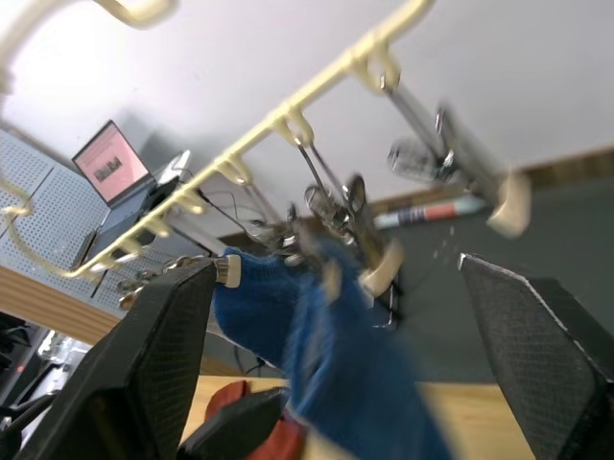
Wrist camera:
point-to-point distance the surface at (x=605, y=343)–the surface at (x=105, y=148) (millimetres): 1439
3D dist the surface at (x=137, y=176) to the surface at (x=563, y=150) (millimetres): 1266
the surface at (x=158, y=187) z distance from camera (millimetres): 1169
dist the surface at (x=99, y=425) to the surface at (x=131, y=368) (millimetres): 11
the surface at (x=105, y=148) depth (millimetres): 1262
